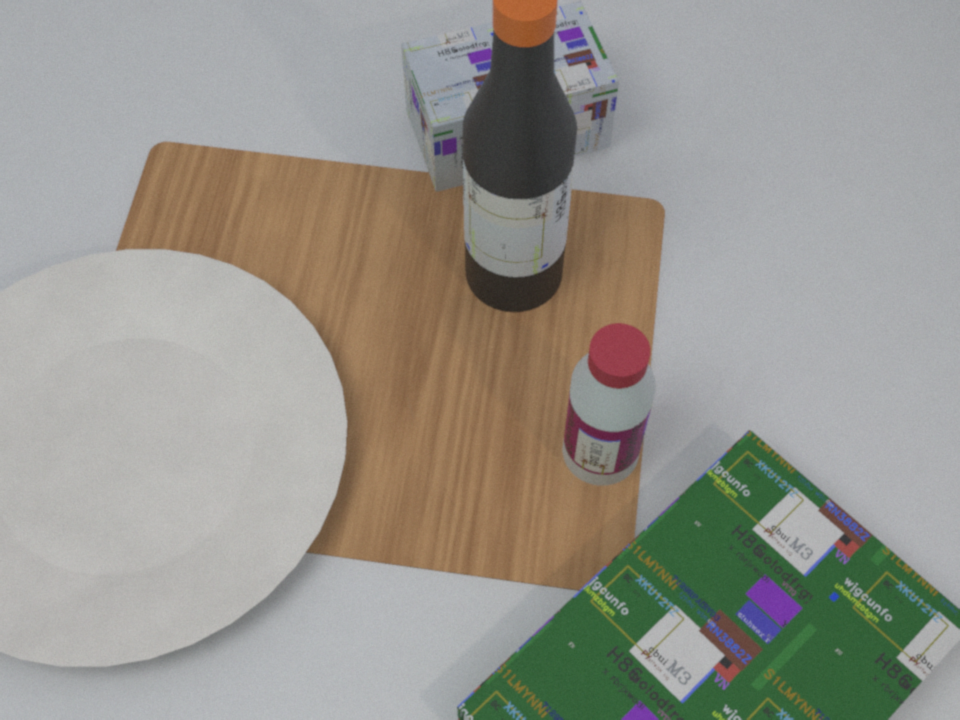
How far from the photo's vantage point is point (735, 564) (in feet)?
2.21

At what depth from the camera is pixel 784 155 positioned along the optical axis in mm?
841

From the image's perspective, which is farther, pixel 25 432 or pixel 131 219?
pixel 131 219

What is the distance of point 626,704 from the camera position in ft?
2.09

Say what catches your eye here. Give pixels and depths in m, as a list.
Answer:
- plate (155, 453): 0.732 m

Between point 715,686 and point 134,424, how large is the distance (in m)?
0.35

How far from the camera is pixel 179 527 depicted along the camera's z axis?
71.0 centimetres

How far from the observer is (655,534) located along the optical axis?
0.68 metres

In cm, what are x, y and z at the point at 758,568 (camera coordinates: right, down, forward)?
(14.4, 10.8, 67.1)

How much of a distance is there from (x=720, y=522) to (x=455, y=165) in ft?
0.92

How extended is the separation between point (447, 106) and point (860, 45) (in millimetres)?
308

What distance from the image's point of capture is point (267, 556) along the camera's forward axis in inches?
27.21

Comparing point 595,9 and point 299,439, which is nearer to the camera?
point 299,439

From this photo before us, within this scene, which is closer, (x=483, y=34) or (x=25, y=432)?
(x=25, y=432)

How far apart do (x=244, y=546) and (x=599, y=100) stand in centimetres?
34.2

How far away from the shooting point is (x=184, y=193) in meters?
0.82

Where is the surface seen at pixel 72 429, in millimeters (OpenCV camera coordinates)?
(-233, 40, 739)

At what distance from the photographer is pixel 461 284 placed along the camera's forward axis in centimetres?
79.1
